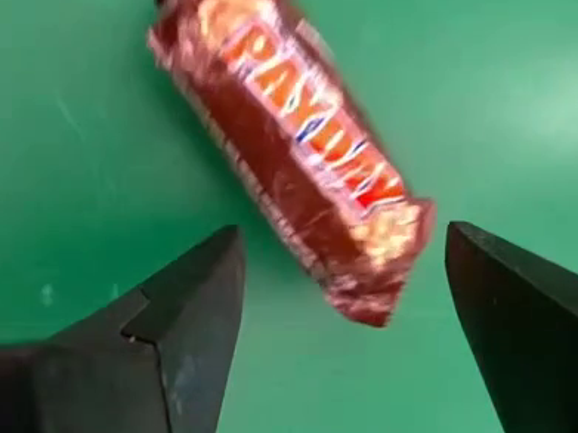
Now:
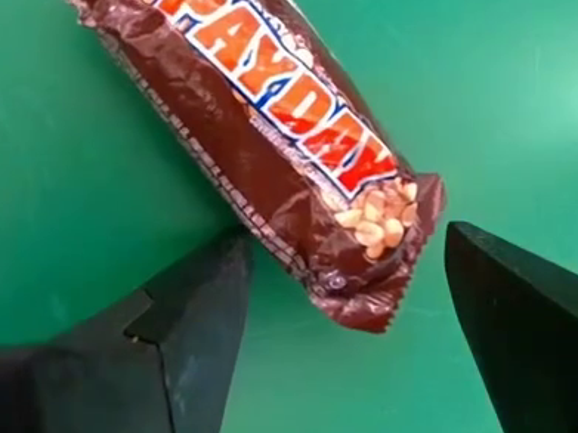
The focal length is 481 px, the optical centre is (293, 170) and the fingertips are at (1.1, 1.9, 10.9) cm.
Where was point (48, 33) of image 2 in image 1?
[116, 60]
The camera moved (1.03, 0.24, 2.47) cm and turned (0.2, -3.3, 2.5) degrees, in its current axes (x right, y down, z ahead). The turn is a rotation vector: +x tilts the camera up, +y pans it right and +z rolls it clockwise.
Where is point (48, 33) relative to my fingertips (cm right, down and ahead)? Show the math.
Same point in image 1: (116, 60)
Lens distortion: small
Without the rotation = (116, 60) rotated by (-0.2, 3.3, -2.5) degrees = (142, 71)
Shift in x = 142 - 48 = 94 px
Pixels from centre = 142 - 293 = -151 px
Depth = (focal length · move right - pixels from centre · move ahead) / shift = (481 · 1.03 - (-151) · 2.47) / 94 = (495.43 - (-372.97)) / 94 = 868.4 / 94 = 9.2 cm
Right of the camera = (x - centre x) · depth / focal length = (48 - 293) · 9.2 / 481 = -4.7 cm
Down from the camera = (y - centre y) · depth / focal length = (33 - 170) · 9.2 / 481 = -2.6 cm
Offset = (right, down, depth) - fingertips = (-4.7, -2.6, 9.2) - (1.1, 1.9, 10.9) = (-5.8, -4.5, -1.7) cm
Would closing now pinch that exact spot? no
